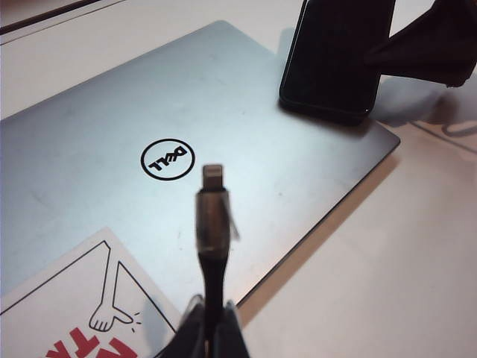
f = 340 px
Operator: In a left-right mirrored copy of this photo, which side shows the silver laptop seen at <109, 153>, right or left?
Robot: right
Operator: To keep the phone seen at <326, 80> from colliding with the silver laptop seen at <109, 153>, which sideways direction in the image should it not be moved, right or left?
Robot: left
Operator: The phone seen at <326, 80> lands on which side, left or right, if the image is flipped side-to-side?
Robot: left
